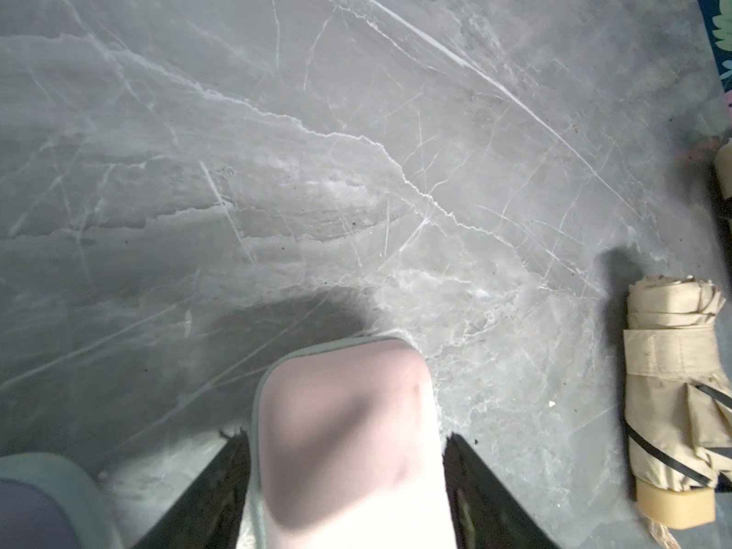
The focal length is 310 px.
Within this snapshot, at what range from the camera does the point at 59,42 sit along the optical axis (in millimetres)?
125

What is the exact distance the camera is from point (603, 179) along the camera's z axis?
0.936 ft

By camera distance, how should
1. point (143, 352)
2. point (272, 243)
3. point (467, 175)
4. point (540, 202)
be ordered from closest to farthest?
point (143, 352) < point (272, 243) < point (467, 175) < point (540, 202)

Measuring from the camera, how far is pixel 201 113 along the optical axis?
145 mm

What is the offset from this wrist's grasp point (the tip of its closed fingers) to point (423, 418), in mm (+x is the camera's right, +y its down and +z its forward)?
(25, -1, 19)

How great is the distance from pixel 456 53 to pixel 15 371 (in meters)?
0.292

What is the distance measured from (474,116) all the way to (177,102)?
188 millimetres

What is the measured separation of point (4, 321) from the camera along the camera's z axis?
106 millimetres

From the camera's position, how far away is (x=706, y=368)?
0.717 ft

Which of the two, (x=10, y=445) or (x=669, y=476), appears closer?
(x=10, y=445)

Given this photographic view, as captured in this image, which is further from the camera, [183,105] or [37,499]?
[183,105]

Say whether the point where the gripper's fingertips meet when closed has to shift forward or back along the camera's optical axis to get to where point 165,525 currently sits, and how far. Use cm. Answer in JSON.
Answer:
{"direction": "back", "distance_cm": 3.6}

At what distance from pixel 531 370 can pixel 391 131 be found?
0.176m

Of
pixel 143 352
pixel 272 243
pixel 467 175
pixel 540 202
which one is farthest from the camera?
pixel 540 202

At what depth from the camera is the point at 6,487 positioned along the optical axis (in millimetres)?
82

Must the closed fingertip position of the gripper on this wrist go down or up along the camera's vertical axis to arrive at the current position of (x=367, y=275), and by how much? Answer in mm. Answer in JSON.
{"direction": "up", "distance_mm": 50}

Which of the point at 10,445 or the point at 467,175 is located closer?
the point at 10,445

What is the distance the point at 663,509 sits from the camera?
0.723ft

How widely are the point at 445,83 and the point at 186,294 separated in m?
0.207

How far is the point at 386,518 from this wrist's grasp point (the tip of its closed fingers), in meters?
0.027

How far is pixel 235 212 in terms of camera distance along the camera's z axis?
146 millimetres

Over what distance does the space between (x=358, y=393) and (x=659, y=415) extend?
24.4 cm

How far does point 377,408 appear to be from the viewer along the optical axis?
106 millimetres

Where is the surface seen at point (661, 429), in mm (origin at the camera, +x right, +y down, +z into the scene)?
(203, 100, 220)

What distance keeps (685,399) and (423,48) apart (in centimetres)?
28.5

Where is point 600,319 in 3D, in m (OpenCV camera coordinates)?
(0.188, 0.034, 0.256)

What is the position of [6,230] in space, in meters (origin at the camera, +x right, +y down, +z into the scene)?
(-0.137, -0.016, 0.110)
